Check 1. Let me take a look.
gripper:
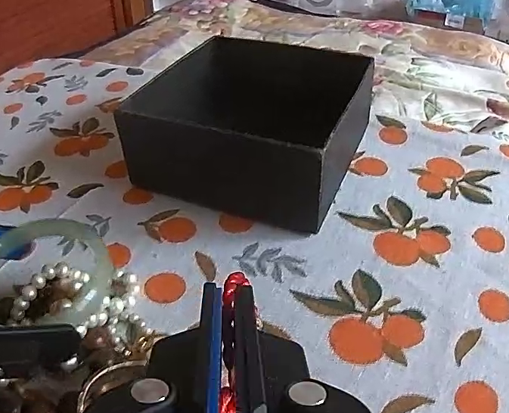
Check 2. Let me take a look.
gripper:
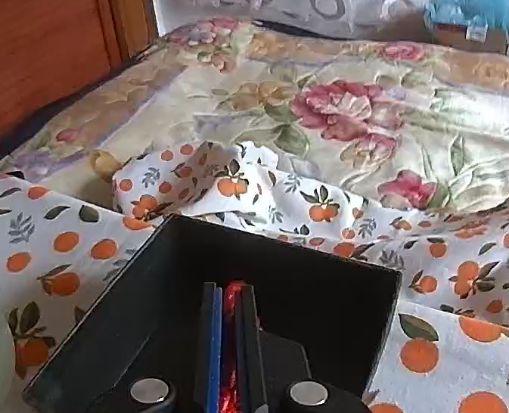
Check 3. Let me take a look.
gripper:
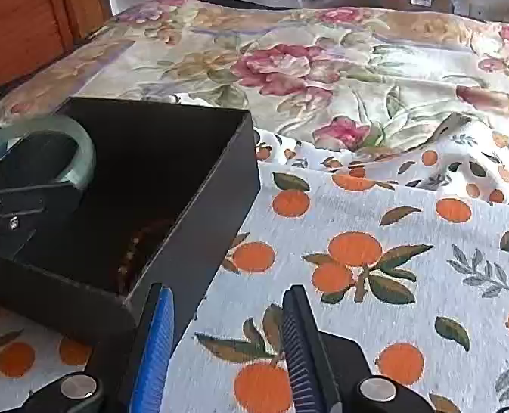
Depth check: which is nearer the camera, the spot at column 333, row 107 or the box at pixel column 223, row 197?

the box at pixel column 223, row 197

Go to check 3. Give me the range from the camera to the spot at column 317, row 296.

21.8cm

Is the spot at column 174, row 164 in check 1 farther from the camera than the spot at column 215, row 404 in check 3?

yes

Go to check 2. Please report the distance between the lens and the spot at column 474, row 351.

22.6cm

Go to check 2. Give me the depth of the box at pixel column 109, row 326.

21.8cm

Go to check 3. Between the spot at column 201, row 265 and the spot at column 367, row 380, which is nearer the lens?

the spot at column 367, row 380

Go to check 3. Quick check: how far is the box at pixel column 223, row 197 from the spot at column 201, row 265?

3.4cm

